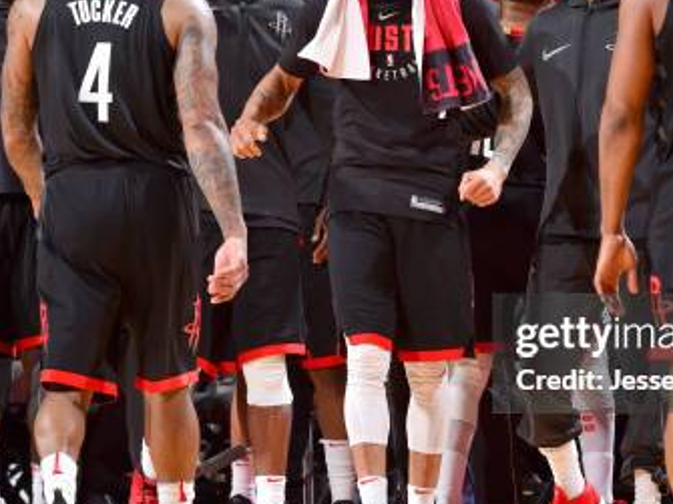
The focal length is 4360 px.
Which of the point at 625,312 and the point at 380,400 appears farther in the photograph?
the point at 625,312

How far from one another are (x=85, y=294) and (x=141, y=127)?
1.92ft

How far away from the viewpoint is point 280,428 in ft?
56.4

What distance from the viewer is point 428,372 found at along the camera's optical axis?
15915mm

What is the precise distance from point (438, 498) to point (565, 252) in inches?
51.1

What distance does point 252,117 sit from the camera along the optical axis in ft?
52.6

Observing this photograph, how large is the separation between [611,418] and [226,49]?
220cm

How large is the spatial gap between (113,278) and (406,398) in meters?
6.12

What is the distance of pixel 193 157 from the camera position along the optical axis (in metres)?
13.7

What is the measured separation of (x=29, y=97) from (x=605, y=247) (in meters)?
2.27

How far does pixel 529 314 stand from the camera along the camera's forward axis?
17.9 meters

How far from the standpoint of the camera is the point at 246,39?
18.0m

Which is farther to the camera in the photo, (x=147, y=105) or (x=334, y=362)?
(x=334, y=362)

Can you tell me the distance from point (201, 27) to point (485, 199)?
1.57 metres

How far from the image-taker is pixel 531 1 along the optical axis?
18.7 m

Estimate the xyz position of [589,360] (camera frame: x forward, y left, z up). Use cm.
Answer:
(1773, -103, -44)

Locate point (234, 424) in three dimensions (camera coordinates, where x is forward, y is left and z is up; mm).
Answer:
(18934, 444, -749)

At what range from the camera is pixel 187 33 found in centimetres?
1395

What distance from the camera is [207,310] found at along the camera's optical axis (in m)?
17.8

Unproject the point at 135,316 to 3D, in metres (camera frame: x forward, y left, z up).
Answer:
(14.03, 0.65, -0.21)

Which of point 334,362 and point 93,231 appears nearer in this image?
point 93,231
